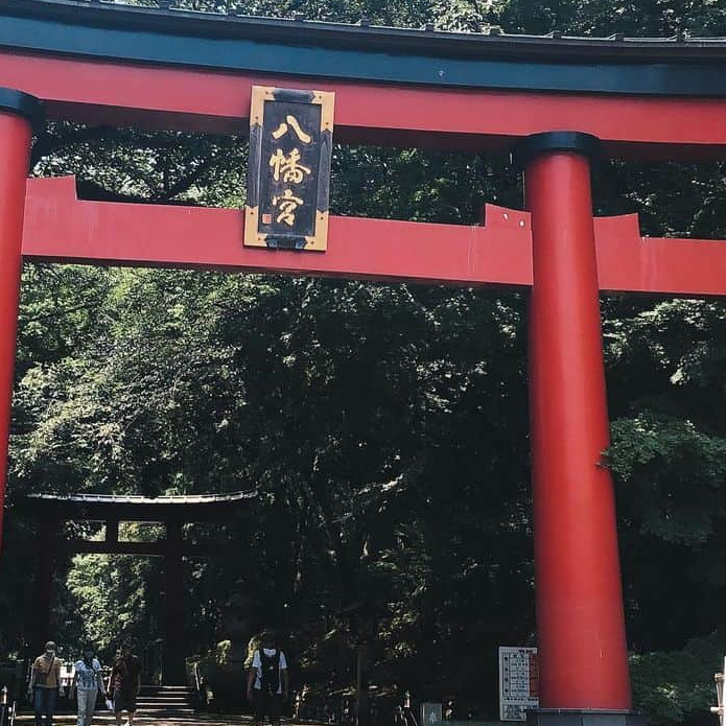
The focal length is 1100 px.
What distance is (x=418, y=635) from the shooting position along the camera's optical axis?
19257 millimetres

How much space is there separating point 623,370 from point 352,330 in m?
3.59

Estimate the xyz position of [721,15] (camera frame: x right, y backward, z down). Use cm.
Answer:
(386, -1224, -375)

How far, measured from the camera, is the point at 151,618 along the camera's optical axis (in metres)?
33.9

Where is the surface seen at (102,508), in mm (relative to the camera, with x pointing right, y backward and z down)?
(-5976, -25018, 3334)

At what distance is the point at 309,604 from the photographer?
24914mm

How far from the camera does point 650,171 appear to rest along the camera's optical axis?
509 inches

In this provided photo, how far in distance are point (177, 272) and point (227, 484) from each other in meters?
9.72

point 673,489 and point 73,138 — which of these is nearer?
point 673,489

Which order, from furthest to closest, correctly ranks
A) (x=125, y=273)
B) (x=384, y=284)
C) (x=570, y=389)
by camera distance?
(x=125, y=273)
(x=384, y=284)
(x=570, y=389)

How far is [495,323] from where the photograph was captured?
42.2 ft

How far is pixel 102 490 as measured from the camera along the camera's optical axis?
2646cm

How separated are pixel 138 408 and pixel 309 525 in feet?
23.7

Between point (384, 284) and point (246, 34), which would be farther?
point (384, 284)

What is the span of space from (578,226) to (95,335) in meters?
13.6

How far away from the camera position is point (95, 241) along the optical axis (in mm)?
8780

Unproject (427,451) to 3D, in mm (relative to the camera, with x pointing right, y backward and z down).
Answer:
(890, -15187, 1227)

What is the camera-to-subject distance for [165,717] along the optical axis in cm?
2286

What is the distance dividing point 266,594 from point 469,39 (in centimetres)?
1821

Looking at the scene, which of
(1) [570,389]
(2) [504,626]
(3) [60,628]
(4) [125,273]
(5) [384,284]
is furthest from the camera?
(3) [60,628]

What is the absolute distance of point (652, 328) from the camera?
11.4 m

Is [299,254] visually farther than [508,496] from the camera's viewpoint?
No

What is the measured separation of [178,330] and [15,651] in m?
15.8
